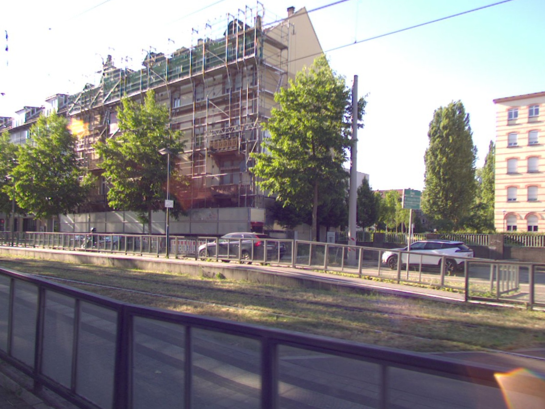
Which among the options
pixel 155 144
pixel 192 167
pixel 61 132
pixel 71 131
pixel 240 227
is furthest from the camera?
pixel 71 131

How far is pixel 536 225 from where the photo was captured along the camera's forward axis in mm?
67853

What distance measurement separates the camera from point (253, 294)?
1051 cm

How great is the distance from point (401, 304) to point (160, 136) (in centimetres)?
2962

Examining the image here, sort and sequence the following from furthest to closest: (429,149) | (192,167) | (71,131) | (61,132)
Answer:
(429,149), (71,131), (61,132), (192,167)

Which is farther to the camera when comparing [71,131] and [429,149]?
[429,149]

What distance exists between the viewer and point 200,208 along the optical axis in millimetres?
38545

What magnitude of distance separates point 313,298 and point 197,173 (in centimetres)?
3016

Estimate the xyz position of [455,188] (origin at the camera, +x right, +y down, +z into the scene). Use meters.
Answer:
(29.75, -2.52, 76.78)

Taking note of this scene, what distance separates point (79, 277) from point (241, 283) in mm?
5009

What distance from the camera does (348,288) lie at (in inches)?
451

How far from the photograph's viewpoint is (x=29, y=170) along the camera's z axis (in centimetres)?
4202

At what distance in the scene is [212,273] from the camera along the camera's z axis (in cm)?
1422

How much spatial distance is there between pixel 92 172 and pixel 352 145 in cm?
3210

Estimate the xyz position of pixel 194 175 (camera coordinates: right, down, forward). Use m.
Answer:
(-6.87, -2.51, 39.35)

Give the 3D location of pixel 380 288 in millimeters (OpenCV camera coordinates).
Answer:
(2639, 2034, 11302)

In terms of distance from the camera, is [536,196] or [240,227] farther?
[536,196]

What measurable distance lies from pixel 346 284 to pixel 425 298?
2.08 meters

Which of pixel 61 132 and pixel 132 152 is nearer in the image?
pixel 132 152

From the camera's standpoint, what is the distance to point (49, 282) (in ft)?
37.9

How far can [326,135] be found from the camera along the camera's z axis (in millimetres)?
25338

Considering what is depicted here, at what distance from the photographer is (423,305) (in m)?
9.73

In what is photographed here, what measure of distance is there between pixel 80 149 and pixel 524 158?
61298 millimetres
